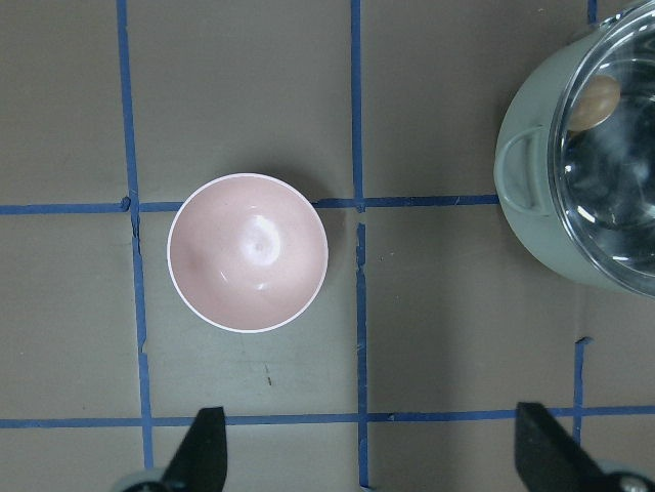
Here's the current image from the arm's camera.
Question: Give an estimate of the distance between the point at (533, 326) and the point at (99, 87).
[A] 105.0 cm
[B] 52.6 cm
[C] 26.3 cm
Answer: B

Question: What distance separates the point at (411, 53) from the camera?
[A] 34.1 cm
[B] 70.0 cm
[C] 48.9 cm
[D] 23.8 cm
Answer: C

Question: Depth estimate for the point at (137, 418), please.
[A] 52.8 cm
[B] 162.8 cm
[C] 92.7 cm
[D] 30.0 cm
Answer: A

